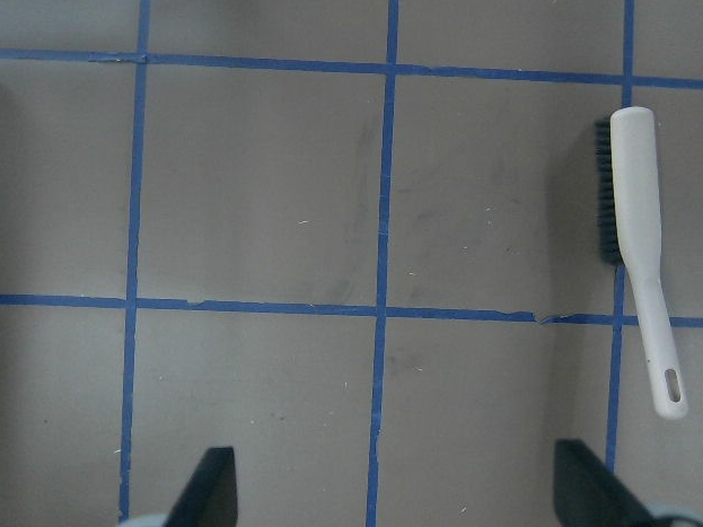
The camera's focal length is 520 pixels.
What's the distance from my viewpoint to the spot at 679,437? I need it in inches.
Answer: Its depth is about 20.6 in.
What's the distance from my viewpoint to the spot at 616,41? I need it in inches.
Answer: Its depth is about 20.2 in.
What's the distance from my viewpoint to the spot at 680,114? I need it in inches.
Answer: Its depth is about 20.3 in.
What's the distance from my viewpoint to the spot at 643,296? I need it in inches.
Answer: Its depth is about 18.1 in.
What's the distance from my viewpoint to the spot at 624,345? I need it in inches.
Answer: Its depth is about 20.5 in.
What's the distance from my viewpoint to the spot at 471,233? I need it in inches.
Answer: Its depth is about 20.3 in.
